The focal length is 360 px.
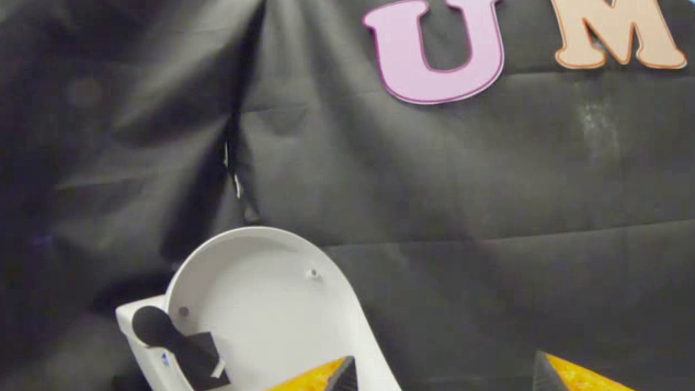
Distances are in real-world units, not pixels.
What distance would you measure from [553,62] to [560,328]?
620 millimetres

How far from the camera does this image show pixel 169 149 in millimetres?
658

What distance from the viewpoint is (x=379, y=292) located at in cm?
73.7

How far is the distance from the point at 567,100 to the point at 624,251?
363 millimetres

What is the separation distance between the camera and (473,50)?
0.642 meters

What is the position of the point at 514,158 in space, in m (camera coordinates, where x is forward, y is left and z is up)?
(0.621, -0.309, 0.086)

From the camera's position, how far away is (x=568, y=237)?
22.64 inches

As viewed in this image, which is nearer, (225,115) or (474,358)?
(474,358)

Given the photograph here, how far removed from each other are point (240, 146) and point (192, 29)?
1.194 feet

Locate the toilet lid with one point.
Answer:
(258, 309)

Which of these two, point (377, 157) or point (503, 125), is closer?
point (503, 125)

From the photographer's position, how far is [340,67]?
781 mm

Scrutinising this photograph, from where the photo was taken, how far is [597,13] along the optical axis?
0.524 metres

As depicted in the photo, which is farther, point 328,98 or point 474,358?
point 328,98

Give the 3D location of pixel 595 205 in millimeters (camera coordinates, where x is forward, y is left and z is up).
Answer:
(554, -457, -14)

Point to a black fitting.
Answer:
[181,347]

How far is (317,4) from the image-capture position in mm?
812

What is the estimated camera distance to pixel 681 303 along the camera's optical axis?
466 millimetres

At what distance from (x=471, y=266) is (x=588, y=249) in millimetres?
235
